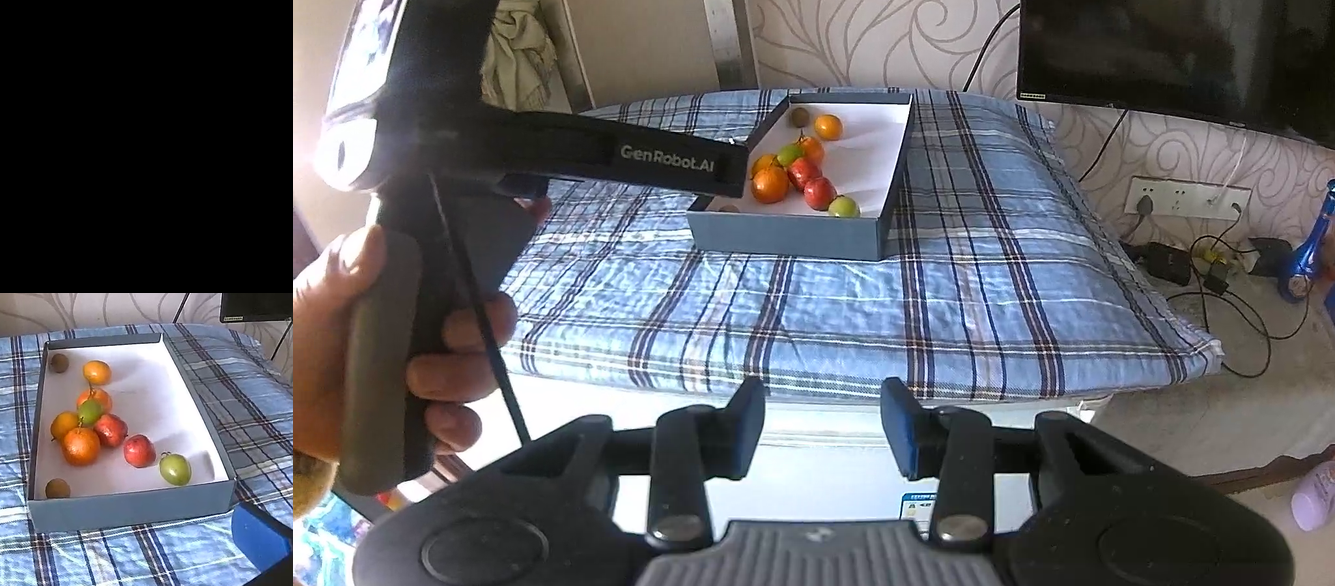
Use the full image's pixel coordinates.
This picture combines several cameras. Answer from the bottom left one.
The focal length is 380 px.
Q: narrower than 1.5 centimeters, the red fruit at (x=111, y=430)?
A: no
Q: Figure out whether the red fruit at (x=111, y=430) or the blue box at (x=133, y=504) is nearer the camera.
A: The blue box, I think.
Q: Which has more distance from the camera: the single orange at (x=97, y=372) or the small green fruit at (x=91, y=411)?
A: The single orange.
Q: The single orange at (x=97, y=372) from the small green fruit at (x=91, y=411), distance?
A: 10.3 centimeters or so.
